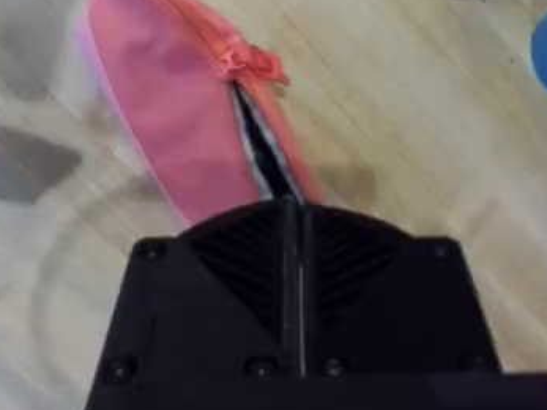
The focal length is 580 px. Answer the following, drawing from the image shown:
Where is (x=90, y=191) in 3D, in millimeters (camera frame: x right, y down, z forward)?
(-123, -9, 394)

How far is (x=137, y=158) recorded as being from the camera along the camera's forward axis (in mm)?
399

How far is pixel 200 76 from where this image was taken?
1.081 feet

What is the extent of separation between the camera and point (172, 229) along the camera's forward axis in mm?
406

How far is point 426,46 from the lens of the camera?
43.4 cm

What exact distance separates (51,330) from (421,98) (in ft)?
1.024

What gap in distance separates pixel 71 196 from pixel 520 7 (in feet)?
1.219

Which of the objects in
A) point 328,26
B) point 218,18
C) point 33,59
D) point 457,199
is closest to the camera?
point 218,18

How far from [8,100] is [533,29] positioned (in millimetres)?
397

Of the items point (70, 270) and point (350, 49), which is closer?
point (70, 270)

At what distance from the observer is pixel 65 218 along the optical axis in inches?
15.43

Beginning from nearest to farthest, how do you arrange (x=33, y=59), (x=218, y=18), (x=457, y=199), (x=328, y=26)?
(x=218, y=18), (x=33, y=59), (x=328, y=26), (x=457, y=199)

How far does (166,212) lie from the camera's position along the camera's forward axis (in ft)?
1.326

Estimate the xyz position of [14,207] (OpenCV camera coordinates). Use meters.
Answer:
(-0.170, 0.001, 0.385)

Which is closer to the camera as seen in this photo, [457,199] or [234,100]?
[234,100]

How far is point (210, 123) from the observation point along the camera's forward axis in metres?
0.336

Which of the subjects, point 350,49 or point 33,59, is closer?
point 33,59

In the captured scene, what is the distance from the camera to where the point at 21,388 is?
1.293 ft

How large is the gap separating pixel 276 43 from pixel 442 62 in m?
0.131

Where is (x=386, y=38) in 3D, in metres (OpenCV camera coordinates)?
(0.086, -0.126, 0.428)

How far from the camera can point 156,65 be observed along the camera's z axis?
1.100 ft

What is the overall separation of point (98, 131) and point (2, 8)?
10.0 cm

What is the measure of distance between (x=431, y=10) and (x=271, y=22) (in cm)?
12.6
